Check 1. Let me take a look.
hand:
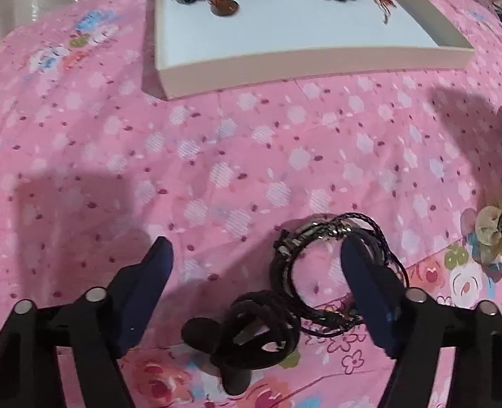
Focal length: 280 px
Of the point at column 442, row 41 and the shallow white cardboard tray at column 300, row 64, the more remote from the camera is the point at column 442, row 41.
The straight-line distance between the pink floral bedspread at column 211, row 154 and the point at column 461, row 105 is 24.8 cm.
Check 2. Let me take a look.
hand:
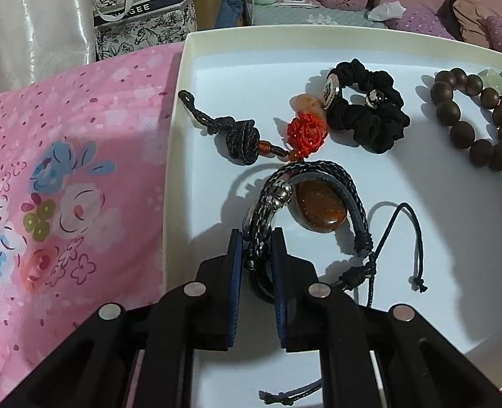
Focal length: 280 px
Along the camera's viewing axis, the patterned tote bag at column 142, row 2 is 43.8 cm out.
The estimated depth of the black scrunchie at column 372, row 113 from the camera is 14.1 cm.
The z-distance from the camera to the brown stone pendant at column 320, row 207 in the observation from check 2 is 13.1 cm.
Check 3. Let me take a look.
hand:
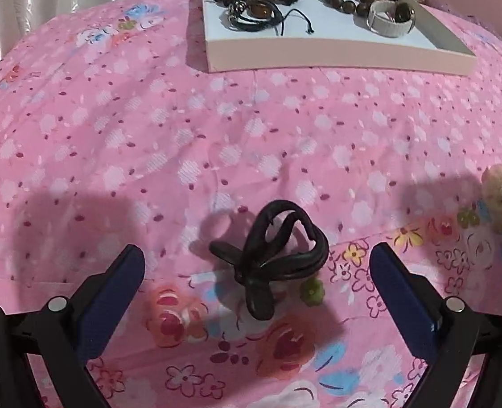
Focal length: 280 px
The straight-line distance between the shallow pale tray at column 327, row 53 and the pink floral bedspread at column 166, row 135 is 15.9 cm.
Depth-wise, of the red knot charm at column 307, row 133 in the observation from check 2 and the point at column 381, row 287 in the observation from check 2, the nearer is the point at column 381, row 287 in the observation from check 2.
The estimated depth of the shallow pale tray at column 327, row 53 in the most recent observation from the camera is 21.6 cm.
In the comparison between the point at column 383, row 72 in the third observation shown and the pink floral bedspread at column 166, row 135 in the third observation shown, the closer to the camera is the pink floral bedspread at column 166, row 135 in the third observation shown.
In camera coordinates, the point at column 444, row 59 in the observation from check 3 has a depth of 22.4 cm.
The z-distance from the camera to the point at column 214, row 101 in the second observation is 17.0 cm.
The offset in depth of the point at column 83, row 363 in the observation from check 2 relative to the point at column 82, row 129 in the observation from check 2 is -10.2 cm.
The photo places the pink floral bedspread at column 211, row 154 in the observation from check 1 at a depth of 18.0 cm.
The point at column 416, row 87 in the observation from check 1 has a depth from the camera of 21.0 cm.
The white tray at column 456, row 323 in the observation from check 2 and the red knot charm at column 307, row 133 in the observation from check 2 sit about 14.1 cm from each other.
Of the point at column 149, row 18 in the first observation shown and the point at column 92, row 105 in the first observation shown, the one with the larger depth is the point at column 149, row 18 in the first observation shown.
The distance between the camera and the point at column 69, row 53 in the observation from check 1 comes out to 20.7 cm.
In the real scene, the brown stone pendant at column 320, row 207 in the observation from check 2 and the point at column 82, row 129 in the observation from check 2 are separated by 15.6 cm, point to point.
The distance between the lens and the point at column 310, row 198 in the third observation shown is 16.7 cm.
